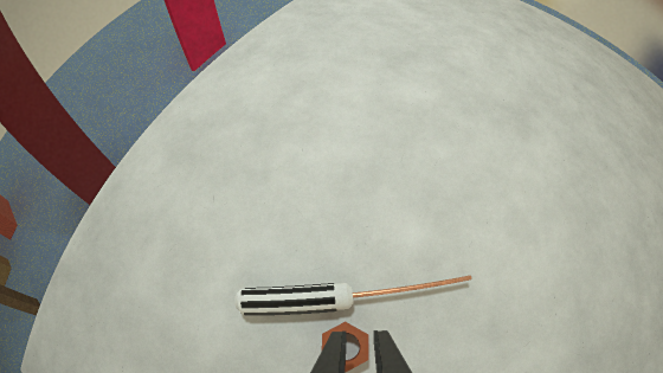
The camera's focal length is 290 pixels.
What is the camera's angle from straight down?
31 deg
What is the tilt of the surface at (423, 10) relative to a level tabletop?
0 deg
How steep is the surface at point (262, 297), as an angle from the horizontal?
7 deg
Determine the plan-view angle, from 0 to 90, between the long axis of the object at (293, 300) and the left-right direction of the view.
4 deg
